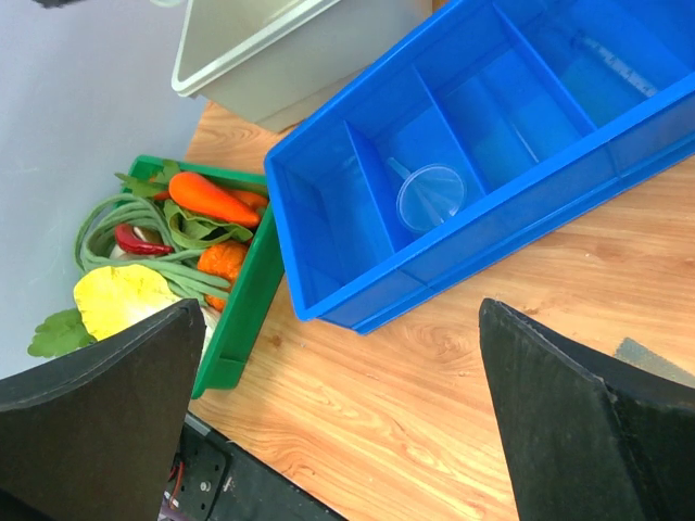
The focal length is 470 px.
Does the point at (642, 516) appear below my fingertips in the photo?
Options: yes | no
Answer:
yes
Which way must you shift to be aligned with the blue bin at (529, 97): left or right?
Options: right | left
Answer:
right
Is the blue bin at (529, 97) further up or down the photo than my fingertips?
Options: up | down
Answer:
up
